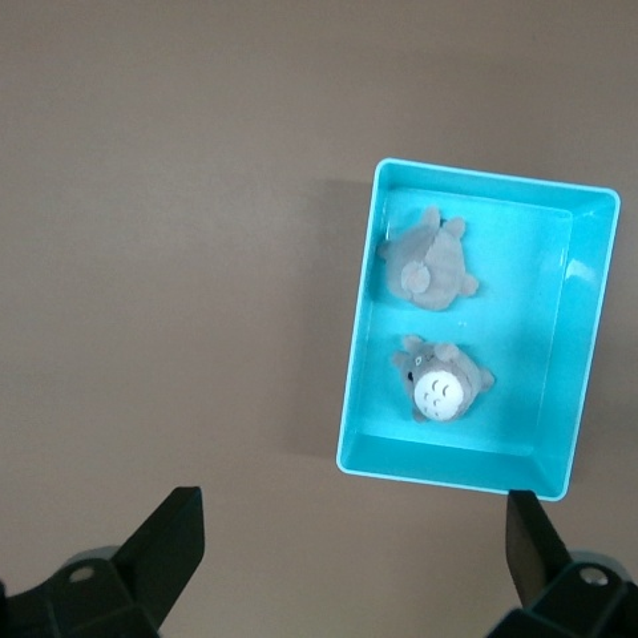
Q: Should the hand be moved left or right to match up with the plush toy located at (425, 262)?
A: Right.
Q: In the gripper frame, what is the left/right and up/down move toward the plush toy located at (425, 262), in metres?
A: It's 0.050 metres to the right and 0.094 metres up.
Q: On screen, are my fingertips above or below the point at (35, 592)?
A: The fingertips appear above the point at (35, 592) in the frame.
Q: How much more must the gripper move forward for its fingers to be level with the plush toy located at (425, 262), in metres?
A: That'd be 0.381 metres.
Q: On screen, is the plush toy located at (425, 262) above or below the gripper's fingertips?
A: The plush toy located at (425, 262) appears above the gripper's fingertips in the frame.
